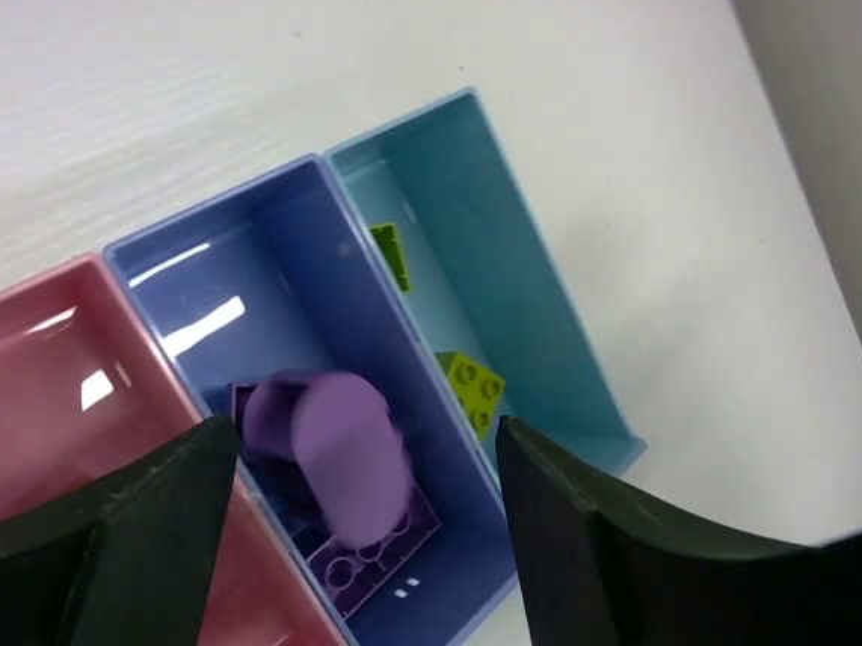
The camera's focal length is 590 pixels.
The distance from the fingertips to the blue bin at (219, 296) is 11.7 cm.
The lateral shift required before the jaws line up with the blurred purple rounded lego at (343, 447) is 0.9 cm to the left.
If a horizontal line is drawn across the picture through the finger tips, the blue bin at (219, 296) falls above it.
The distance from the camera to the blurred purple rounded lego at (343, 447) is 19.6 cm.
